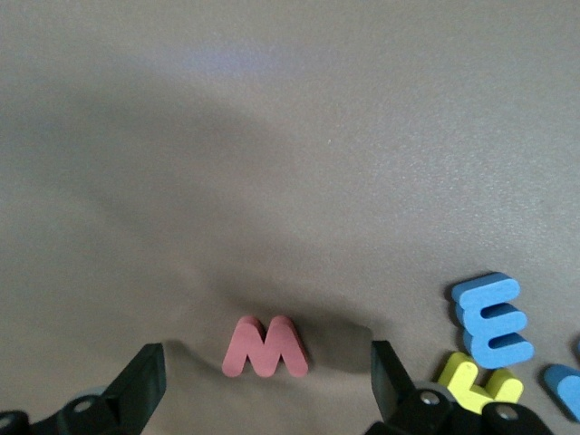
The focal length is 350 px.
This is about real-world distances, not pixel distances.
Distance, the point at (246, 352) to the point at (559, 330)? Roughly is fine. Say it as you would aloud. Answer: Five inches.
The point at (559, 330) — depth? Roughly is fine. Say it as you would aloud. Answer: Six inches.
Say how far the point at (513, 290) is from the point at (479, 340). Roughly is fine. Say it as you would aloud. Answer: One inch.
Roughly how far is the point at (140, 323) from the point at (178, 362) in the actual scene? Roughly is fine. Say it as you would aloud. Answer: One inch.
If I'm looking through this camera, how far away is the point at (246, 352)? Roughly is fine. Say it as you would aloud. Answer: Six inches.
